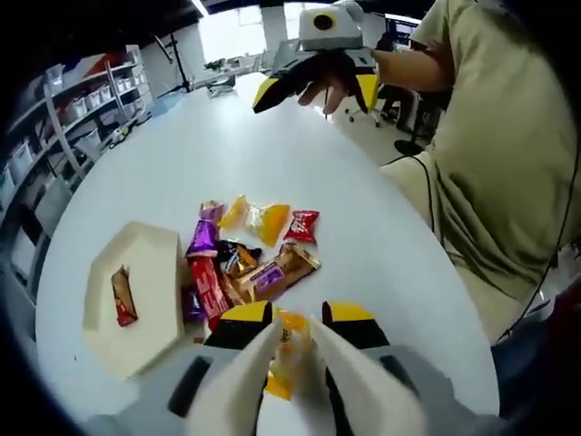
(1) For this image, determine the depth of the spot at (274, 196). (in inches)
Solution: 9.6in.
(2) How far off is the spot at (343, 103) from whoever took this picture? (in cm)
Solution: Somewhere near 253.2cm.
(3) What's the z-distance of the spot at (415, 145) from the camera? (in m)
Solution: Approximately 1.563m.
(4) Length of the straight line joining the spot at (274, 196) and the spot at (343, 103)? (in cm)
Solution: Estimated: 299.2cm.
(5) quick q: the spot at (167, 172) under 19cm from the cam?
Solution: No
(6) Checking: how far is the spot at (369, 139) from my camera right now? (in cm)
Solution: About 175.0cm from the camera.
